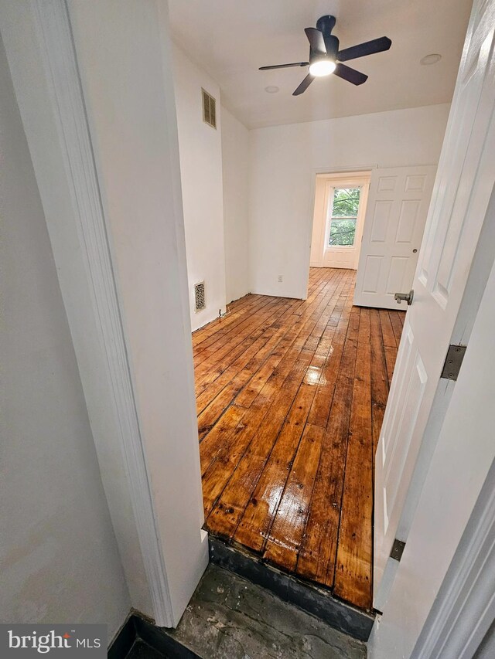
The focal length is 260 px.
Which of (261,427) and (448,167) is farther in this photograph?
(261,427)

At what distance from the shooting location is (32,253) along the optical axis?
0.50 metres

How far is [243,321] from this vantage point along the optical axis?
11.5 ft

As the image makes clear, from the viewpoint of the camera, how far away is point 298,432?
159 centimetres

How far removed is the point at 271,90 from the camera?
2.96m

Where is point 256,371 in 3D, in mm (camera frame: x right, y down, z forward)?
(78, 368, 2279)

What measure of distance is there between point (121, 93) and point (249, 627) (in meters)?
1.54

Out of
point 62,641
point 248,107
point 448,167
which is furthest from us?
point 248,107

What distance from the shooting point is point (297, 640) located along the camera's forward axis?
0.86 meters

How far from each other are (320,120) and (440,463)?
4637 millimetres

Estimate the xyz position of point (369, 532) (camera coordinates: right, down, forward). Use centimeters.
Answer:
(50, 84, 107)

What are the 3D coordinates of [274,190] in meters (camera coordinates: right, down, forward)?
(0.45, -2.28, 4.25)

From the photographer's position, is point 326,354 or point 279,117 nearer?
point 326,354

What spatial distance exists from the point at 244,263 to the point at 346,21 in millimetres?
2968

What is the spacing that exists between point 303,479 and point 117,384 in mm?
1102

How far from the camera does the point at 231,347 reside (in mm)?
2754

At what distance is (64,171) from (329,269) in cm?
796

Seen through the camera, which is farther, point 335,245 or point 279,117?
point 335,245

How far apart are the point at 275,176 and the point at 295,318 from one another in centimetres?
240

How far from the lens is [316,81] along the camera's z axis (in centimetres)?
280

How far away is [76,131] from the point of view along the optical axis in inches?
17.2

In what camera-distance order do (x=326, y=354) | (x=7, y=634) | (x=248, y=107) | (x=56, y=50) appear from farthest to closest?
(x=248, y=107) → (x=326, y=354) → (x=7, y=634) → (x=56, y=50)

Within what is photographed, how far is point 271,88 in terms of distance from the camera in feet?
9.61
